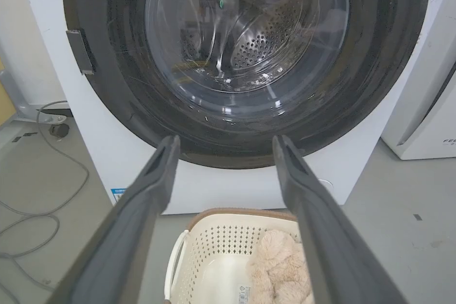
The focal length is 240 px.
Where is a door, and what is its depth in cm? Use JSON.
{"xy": [373, 81], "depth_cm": 37.5}
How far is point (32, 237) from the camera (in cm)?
59.5
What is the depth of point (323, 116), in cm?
41.9
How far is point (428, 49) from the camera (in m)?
0.666
